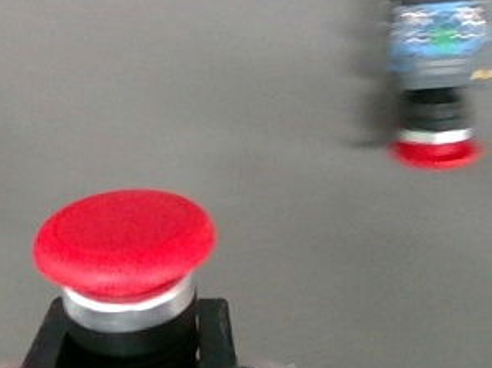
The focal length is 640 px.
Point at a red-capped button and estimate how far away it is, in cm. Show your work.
Pixel: (122, 245)
Opposite edges: (33, 256), (213, 234)
Span in pixels = √((213 - 33)² + (256 - 234)²) = 181 px
Physical span ≈ 3.8 cm
Depth = focal length × physical span / span in pixels = 640 × 3.8 / 181 = 13.4 cm
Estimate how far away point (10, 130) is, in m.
0.328
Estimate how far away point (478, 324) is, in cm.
35.4
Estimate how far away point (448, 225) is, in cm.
33.4
